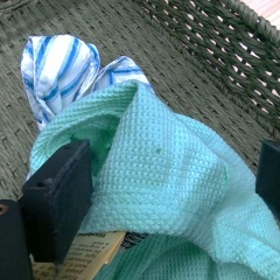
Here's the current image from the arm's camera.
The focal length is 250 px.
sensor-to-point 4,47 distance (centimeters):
22
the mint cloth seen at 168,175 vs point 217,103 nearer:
mint cloth seen at 168,175
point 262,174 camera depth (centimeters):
9
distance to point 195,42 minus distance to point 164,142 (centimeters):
9
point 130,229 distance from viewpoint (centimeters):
9
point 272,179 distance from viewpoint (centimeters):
9
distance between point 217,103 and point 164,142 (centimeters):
10
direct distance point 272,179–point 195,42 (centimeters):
13
